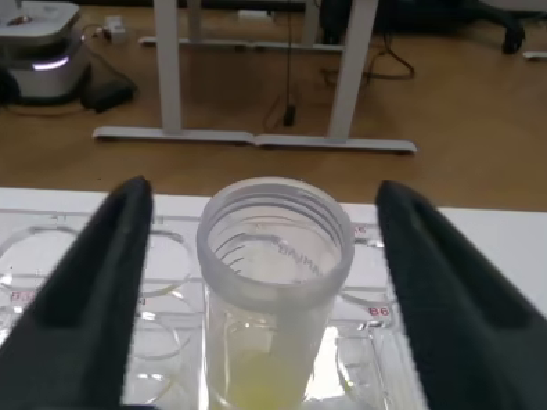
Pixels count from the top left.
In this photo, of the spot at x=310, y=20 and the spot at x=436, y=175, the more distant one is the spot at x=310, y=20.
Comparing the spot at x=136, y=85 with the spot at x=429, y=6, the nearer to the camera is the spot at x=136, y=85.
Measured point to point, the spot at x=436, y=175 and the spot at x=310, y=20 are 1.16 m apart.
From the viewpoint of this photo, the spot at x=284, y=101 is 1.94 m away.
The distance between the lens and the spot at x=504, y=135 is 1.86 m.
